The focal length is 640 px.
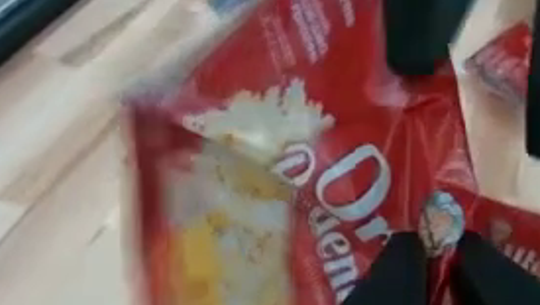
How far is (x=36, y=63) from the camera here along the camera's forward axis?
1.755 ft

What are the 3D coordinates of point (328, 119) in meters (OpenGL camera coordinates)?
(0.013, 0.007, -0.132)

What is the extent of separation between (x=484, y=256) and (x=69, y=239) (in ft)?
1.195

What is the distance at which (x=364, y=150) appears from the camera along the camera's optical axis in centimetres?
12.6

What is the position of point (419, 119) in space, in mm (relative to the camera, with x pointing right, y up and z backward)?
(29, 6, -119)

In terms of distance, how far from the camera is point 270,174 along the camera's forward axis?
0.139 metres

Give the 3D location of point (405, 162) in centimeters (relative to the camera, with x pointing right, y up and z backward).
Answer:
(2.6, -0.2, -11.9)

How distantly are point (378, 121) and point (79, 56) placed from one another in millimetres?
458

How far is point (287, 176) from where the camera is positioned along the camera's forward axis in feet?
0.445

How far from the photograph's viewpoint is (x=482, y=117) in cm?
49.4

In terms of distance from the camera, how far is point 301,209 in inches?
5.23

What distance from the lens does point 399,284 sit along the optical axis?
3.22 inches

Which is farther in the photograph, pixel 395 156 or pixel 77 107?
pixel 77 107

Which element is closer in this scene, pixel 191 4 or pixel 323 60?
pixel 323 60

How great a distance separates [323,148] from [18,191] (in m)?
0.357

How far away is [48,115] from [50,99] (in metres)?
0.018

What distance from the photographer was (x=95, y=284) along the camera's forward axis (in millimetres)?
395

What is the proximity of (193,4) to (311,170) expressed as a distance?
1.641 feet

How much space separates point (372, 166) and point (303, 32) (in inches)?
1.38

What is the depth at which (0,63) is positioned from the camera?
0.525 m
